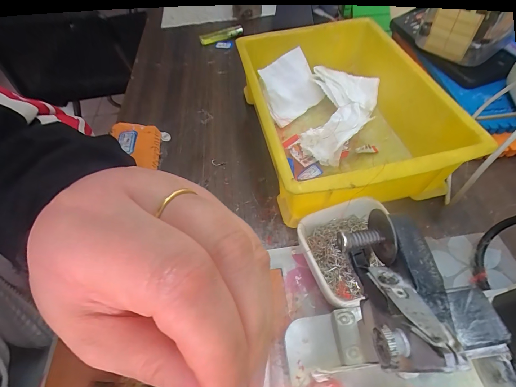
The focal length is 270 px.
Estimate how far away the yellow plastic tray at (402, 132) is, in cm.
30.5
